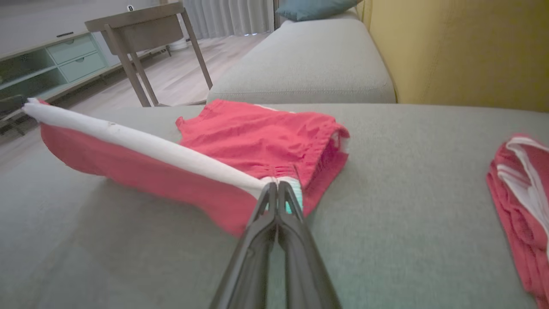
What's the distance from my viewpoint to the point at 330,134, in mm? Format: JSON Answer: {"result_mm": 221}
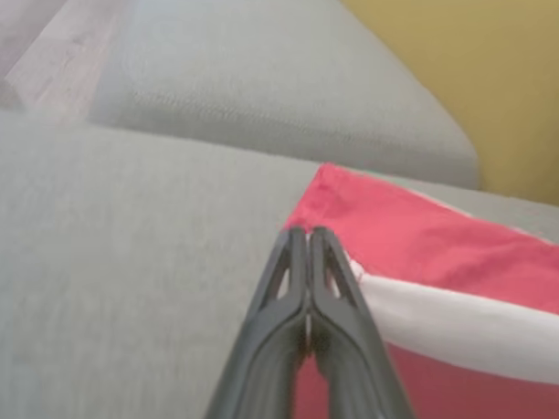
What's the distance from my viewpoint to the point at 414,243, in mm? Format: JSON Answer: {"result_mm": 318}
